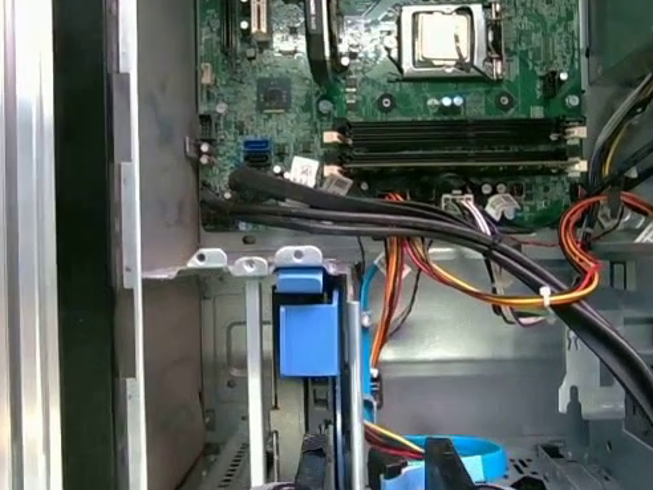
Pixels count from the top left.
Q: How far is pixel (x=555, y=331) from the disk at (x=309, y=324)? In m, please. Number only.
A: 0.219
Q: camera to pixel (x=393, y=44) distance pls
In m, please. Number only.
A: 0.332
Q: Give the depth of the disk at (x=309, y=324) relative to the camera. In m, please. Number only.
A: 0.194
Q: the depth at pixel (x=339, y=169)? In m, please. Number only.
A: 0.317
Q: Need depth of pixel (x=555, y=331) from the camera. In m, please. Number only.
A: 0.343
Q: need distance pixel (x=404, y=444) to pixel (x=339, y=169)
In m, please. Number only.
A: 0.160
Q: Please compute the straight-line distance between pixel (x=390, y=84) and pixel (x=308, y=48). In m, please. Number only.
A: 0.078
